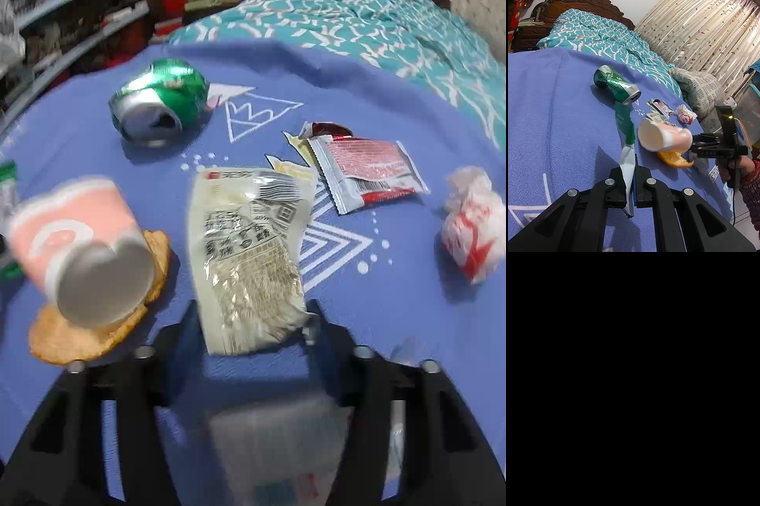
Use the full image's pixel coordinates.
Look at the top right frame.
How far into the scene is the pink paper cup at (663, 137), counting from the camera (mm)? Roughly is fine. 157 millimetres.
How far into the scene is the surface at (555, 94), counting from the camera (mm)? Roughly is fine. 170 millimetres.
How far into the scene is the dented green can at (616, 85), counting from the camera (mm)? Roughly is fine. 217 millimetres.
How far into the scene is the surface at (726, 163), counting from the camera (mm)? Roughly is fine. 207 millimetres.
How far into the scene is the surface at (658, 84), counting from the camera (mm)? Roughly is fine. 512 millimetres.
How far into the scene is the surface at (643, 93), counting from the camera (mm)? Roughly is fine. 401 millimetres.
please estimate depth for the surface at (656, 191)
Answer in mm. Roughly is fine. 67 millimetres.
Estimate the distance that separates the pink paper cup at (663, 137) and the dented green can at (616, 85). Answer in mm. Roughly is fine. 132 millimetres.
